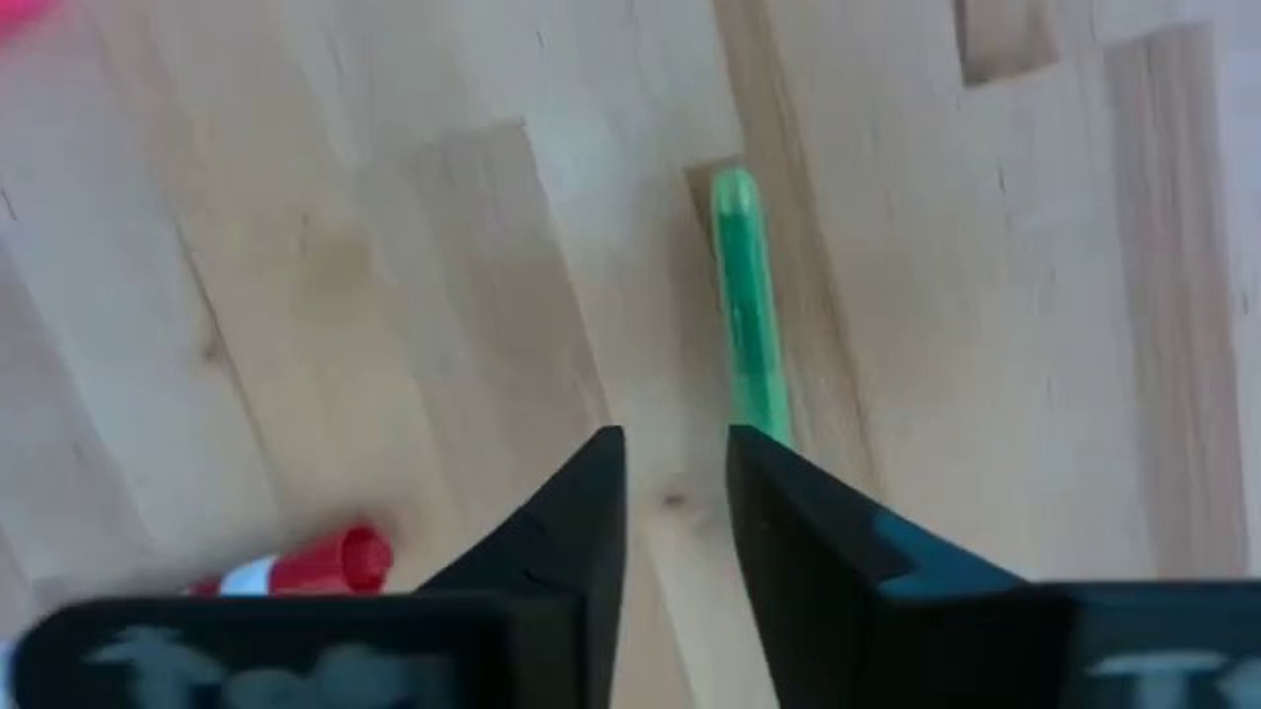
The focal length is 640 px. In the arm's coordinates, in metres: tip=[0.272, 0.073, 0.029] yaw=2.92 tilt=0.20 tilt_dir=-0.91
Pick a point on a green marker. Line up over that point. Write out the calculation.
Green marker: at (759, 386)
Going straight down, the gripper lands at: (700, 388)
Gap right in the image ≈ 0.013 m
Gap up in the image ≈ 0.001 m
Image right, in the arm's axes = (cos(yaw), sin(yaw)) = (cos(2.92), sin(2.92)) = (-0.976, 0.220)
Image up, in the arm's axes = (-sin(yaw), cos(yaw)) = (-0.220, -0.976)
Move = gap right × image right + gap up × image up = 0.013 × (-0.976, 0.220) + 0.001 × (-0.220, -0.976) = (-0.013, 0.002) m
Goal = tip + move = (0.272, 0.073) + (-0.013, 0.002) = (0.259, 0.075) m
Distance to move = √((-0.013)² + 0.002²) = 0.013 m
Lined up to begin with (within 0.02 m)? 0.013 < 0.02, so yes
